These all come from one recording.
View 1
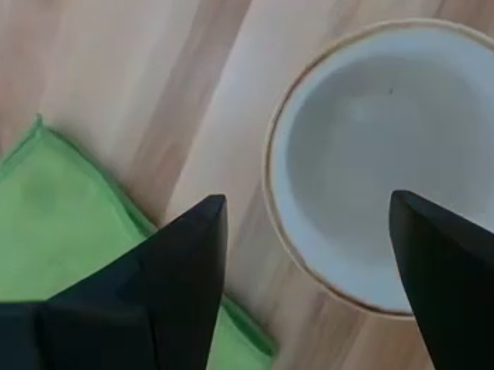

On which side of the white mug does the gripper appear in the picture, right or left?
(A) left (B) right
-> A
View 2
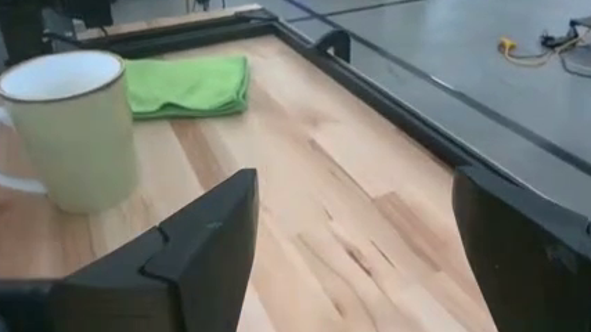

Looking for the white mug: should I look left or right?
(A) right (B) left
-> B
